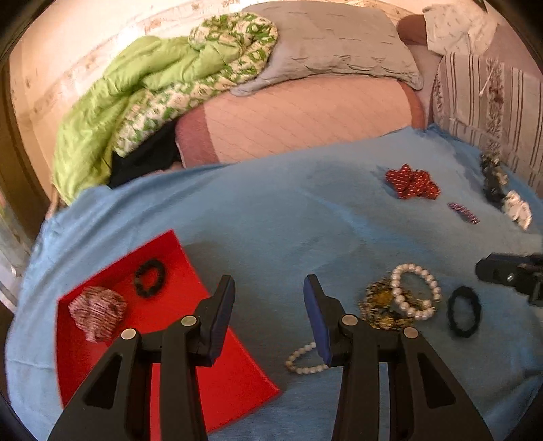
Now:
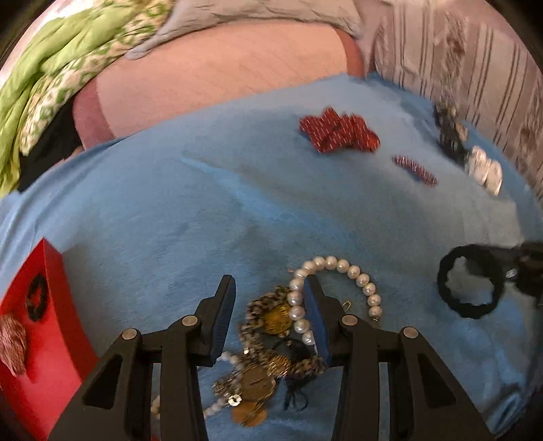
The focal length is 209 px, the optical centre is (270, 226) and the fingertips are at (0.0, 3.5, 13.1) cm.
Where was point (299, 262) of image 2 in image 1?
[394, 266]
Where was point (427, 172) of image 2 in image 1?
[472, 214]
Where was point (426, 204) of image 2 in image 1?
[470, 237]
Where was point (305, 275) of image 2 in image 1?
[398, 272]
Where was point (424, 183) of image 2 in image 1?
[469, 222]
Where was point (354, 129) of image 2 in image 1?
[423, 181]
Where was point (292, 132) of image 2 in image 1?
[380, 181]
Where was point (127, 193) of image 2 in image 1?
[254, 210]
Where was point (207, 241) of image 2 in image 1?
[333, 249]
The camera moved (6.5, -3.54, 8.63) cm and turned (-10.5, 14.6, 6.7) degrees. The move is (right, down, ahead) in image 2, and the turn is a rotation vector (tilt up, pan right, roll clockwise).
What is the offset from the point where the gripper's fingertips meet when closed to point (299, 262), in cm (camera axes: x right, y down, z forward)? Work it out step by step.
In image 1: (394, 266)
Lens distortion: too large to triangulate
Estimated depth: about 15.4 cm
Right of the camera = (x - centre x) * depth / focal length = (299 - 270) * 15.4 / 209 = 2.1 cm
Down from the camera = (y - centre y) * depth / focal length = (262 - 226) * 15.4 / 209 = 2.7 cm
Offset = (right, down, depth) - fingertips = (2.1, 2.7, 15.4) - (0.0, 3.5, 13.1) = (2.1, -0.8, 2.3) cm
Between the fingers? no
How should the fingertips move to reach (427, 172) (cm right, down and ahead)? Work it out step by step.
In image 1: (472, 214)
Lens distortion: too large to triangulate
Estimated depth: about 19.6 cm
Right of the camera: about 19.3 cm
Down from the camera: about -6.6 cm
Offset = (right, down, depth) - fingertips = (19.3, -6.6, 19.6) - (0.0, 3.5, 13.1) = (19.3, -10.1, 6.5) cm
Between the fingers? no
